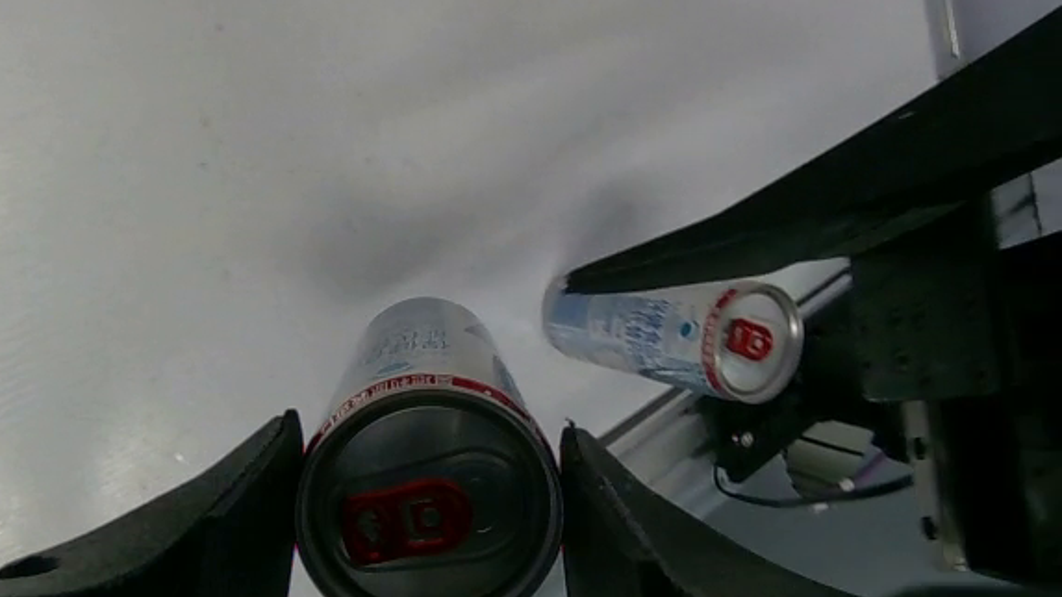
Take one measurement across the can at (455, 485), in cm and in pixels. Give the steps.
Real size ≈ 4.7 cm
Edge pixels: (325, 422), (559, 537)
Size in pixels = √((559 - 325)² + (537 - 422)²) = 261 px
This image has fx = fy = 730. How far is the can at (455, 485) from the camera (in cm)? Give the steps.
Depth = focal length × real size / size in pixels = 730 × 4.7 / 261 = 13.1 cm
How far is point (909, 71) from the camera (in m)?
0.52
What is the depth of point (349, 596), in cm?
13.0
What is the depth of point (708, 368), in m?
0.30
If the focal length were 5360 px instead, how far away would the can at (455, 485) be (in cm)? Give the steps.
Depth = focal length × real size / size in pixels = 5360 × 4.7 / 261 = 96.5 cm
